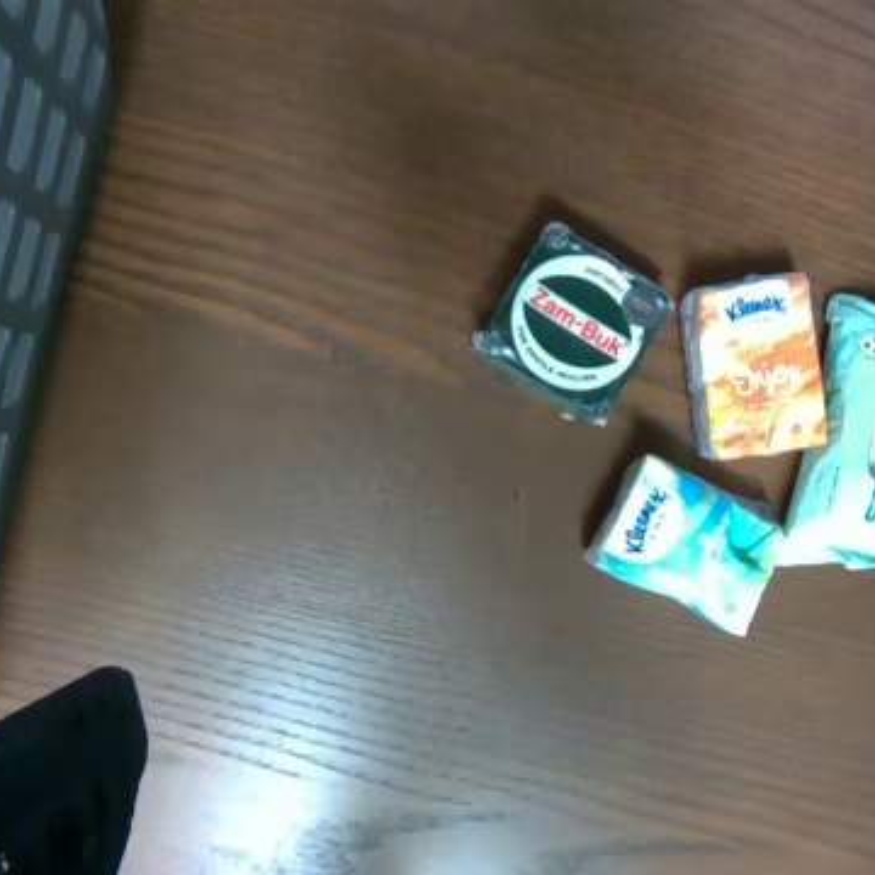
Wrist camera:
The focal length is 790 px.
Does the left side of the frame lie nearer to the orange Kleenex pack than the right side does? Answer: no
Should someone behind the camera, looking the same way, grab the orange Kleenex pack with their left or right hand if they want to reach across their body? Answer: left
